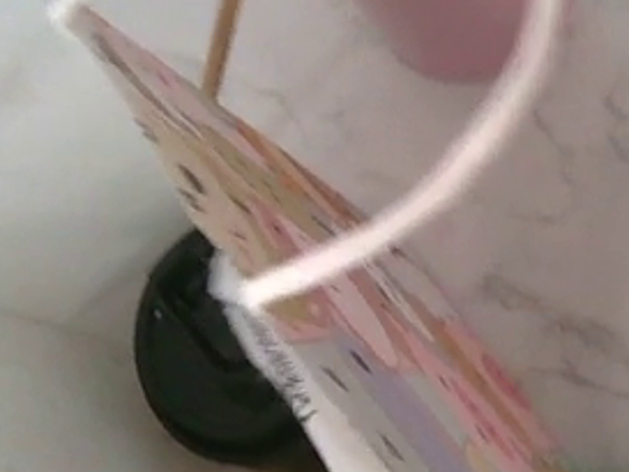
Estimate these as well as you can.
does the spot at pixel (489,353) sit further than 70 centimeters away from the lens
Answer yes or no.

no

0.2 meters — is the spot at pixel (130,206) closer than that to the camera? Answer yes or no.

no

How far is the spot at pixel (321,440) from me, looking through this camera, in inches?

5.5 inches

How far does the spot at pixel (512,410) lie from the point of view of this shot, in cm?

31.9 centimeters

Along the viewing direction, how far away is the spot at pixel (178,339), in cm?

32.5 centimeters

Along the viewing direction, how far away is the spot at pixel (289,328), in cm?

15.4 centimeters

